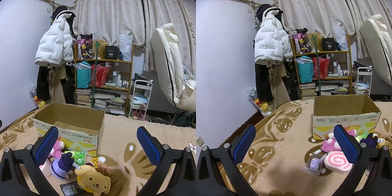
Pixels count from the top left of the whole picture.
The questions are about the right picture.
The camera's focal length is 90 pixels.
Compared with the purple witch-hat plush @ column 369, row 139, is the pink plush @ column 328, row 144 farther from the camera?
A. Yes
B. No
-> A. Yes
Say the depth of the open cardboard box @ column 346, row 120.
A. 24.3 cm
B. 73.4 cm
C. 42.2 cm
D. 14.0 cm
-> A. 24.3 cm
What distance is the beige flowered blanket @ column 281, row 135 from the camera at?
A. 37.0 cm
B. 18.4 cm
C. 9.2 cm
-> A. 37.0 cm
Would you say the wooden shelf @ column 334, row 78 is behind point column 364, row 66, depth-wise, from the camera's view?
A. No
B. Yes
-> B. Yes
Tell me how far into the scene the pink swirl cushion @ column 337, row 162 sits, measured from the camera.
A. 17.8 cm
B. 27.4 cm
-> A. 17.8 cm
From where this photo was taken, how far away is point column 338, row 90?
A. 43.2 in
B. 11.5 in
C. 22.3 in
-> A. 43.2 in
